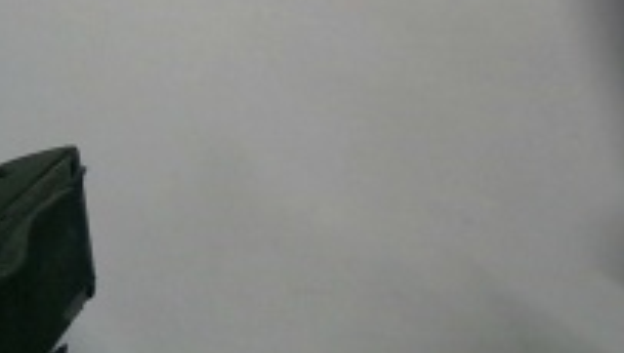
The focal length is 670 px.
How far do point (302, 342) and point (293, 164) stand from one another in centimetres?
4.3

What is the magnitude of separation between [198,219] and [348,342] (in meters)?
0.045

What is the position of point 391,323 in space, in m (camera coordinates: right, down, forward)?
(0.017, 0.031, 0.141)

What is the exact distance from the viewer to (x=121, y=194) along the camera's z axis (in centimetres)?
16.3

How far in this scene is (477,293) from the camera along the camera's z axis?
0.143m

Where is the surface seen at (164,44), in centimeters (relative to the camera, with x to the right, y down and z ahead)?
(-4.0, -3.7, 18.4)

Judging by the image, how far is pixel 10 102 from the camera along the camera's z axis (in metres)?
0.180

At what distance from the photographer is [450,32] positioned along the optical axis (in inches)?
6.94

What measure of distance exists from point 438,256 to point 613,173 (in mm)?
46

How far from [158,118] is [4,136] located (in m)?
0.040

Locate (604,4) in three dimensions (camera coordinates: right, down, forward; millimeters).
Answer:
(80, -47, 176)

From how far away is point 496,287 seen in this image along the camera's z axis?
0.143m

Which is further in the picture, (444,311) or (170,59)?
(170,59)

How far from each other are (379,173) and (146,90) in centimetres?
6.6

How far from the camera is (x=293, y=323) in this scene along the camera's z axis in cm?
14.4

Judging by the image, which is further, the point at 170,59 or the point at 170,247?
the point at 170,59

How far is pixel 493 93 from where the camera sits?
6.52 inches

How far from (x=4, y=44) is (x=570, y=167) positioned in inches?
6.12

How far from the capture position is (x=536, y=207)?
15.0cm

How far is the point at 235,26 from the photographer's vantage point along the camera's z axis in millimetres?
185

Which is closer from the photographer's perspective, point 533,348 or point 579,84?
point 533,348
